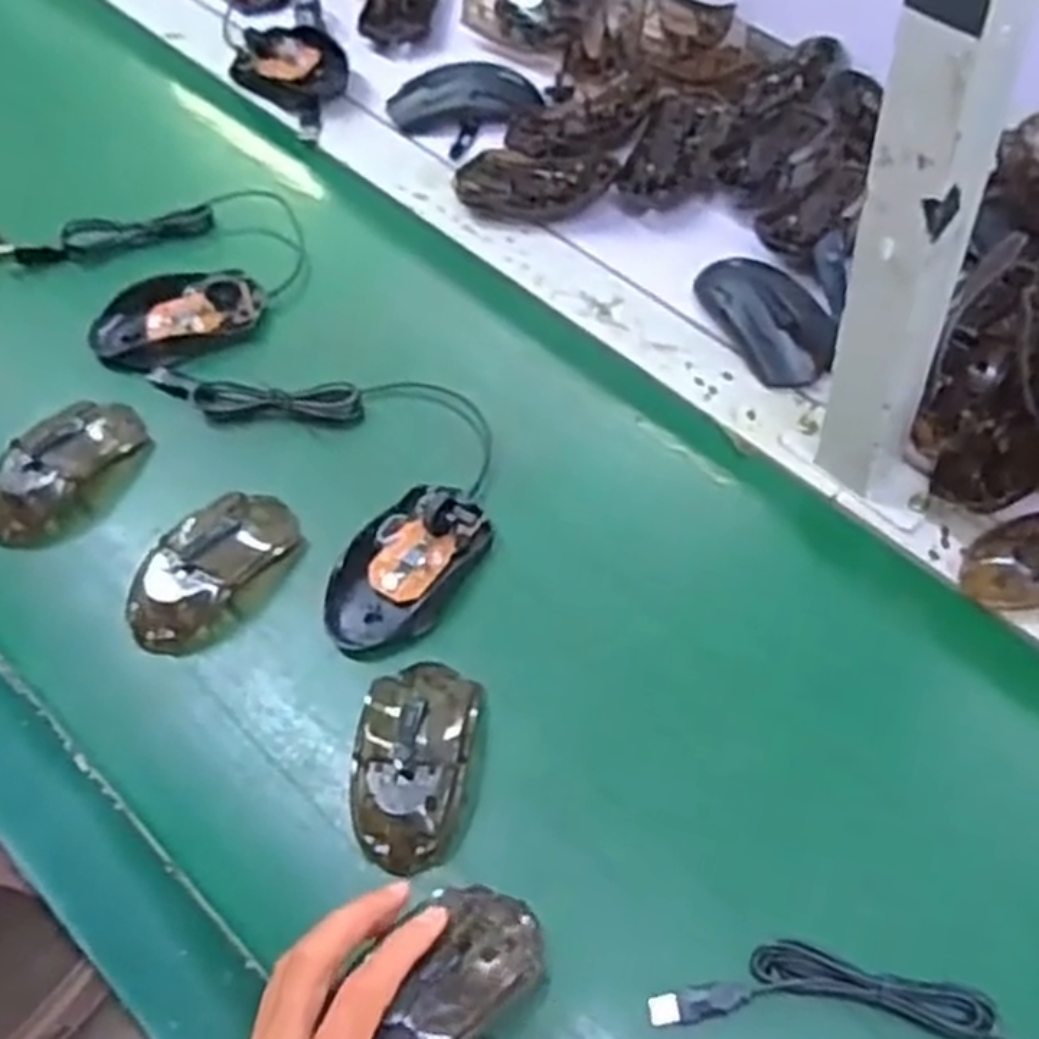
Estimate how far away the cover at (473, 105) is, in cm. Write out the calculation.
Edge pixels: (407, 135), (509, 67)
True size ~ 9.2 cm
Size in pixels = sqrt((509 - 407)**2 + (135 - 67)**2) = 123 px
Focal length ~ 1080 px
Distance from the camera = focal length * true size / size in pixels = 1080 * 9.2 / 123 = 80.8 cm
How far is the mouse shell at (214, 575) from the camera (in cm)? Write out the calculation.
Edge pixels: (132, 637), (283, 502)
True size ~ 11.6 cm
Size in pixels = sqrt((283 - 132)**2 + (637 - 502)**2) = 203 px
Distance from the camera = focal length * true size / size in pixels = 1080 * 11.6 / 203 = 61.7 cm
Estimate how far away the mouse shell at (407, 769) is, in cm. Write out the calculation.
Edge pixels: (426, 661), (399, 876)
True size ~ 11.1 cm
Size in pixels = sqrt((426 - 399)**2 + (876 - 661)**2) = 217 px
Distance from the camera = focal length * true size / size in pixels = 1080 * 11.1 / 217 = 55.2 cm
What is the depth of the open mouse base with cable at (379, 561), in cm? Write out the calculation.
Edge pixels: (137, 641), (483, 417)
True size ~ 25.0 cm
Size in pixels = sqrt((483 - 137)**2 + (641 - 417)**2) = 412 px
Distance from the camera = focal length * true size / size in pixels = 1080 * 25.0 / 412 = 65.5 cm
